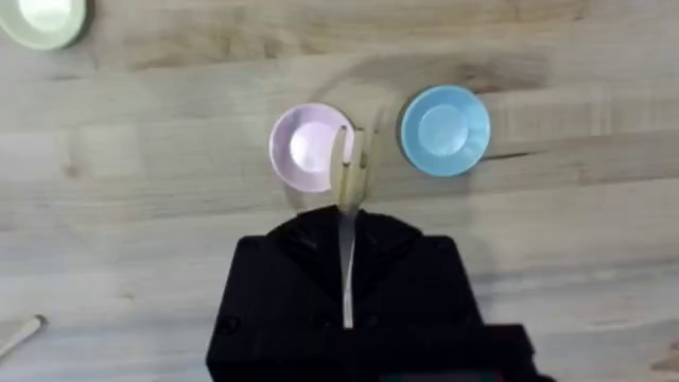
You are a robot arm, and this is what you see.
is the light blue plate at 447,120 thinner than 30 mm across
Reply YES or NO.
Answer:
NO.
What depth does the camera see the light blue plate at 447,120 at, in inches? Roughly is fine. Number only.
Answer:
14
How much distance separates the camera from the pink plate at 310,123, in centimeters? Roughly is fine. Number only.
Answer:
35
